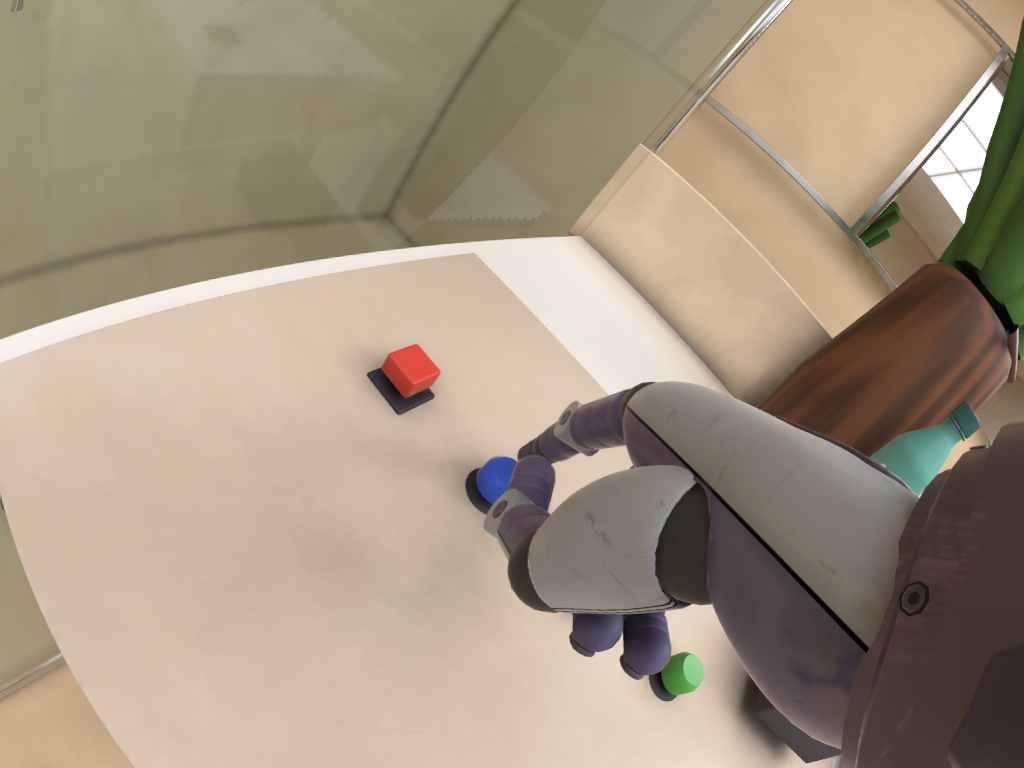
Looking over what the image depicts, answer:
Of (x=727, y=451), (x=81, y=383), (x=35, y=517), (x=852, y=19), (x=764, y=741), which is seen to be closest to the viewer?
(x=727, y=451)

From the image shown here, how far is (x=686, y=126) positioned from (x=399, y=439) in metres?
1.487

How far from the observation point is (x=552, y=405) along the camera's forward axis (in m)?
0.329

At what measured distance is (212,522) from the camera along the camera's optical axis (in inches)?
5.83

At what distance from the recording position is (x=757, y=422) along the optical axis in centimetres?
7.9

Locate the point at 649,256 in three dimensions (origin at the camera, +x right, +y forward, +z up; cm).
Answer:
(19.9, 61.0, 18.4)

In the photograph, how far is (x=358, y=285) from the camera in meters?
0.291

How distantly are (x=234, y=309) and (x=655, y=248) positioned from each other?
0.550 meters

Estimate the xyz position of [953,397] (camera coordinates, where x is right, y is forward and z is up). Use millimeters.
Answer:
(457, 302, -14)

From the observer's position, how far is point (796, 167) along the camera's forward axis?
109.7 centimetres

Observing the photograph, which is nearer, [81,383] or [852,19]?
[81,383]

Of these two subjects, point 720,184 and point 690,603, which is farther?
point 720,184

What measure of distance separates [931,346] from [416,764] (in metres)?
0.536

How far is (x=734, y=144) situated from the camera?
118.0 centimetres

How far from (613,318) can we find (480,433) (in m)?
0.301

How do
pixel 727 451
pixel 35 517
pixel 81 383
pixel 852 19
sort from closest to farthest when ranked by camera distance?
pixel 727 451 → pixel 35 517 → pixel 81 383 → pixel 852 19

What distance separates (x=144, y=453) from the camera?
0.144 m

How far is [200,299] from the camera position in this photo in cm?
21.1

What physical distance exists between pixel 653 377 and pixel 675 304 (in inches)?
7.55

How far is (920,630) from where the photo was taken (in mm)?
28

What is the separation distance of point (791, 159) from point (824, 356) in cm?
107.9

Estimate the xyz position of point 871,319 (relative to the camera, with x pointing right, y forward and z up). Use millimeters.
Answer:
(410, 392, 73)

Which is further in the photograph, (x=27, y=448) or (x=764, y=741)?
(x=764, y=741)
